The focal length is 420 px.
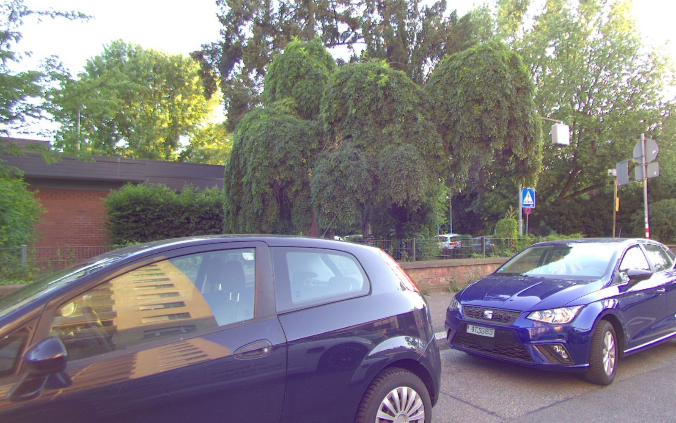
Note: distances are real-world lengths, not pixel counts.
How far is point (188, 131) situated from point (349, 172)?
48.0m

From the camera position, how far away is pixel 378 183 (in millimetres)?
9199

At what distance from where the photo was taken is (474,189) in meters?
40.7

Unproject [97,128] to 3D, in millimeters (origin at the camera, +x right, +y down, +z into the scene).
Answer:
(-28933, -9601, 50431)

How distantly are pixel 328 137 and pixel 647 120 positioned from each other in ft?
82.7

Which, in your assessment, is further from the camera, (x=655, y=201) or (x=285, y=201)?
(x=655, y=201)

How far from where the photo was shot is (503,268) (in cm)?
564

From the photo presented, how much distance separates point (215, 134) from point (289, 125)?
35.5 m

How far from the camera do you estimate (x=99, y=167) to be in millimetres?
14578

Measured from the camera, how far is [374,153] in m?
9.41

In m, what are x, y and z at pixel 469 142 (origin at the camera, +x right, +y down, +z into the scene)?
(2.91, -1.47, 9.25)

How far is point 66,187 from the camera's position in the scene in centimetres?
1482

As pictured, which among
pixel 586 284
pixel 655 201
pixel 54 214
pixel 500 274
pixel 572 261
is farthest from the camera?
pixel 655 201

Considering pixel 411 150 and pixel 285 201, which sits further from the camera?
pixel 285 201

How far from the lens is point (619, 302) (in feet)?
14.2

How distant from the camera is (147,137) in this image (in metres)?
41.2

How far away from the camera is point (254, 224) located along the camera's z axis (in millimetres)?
10185

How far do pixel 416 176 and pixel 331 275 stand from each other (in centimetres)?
533

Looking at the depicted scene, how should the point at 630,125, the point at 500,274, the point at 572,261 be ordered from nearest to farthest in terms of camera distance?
the point at 500,274 < the point at 572,261 < the point at 630,125

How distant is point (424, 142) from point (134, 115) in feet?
127

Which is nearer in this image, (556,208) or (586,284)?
(586,284)

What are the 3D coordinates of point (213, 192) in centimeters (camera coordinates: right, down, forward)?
(-463, -68, 1556)

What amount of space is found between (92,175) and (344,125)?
1004cm
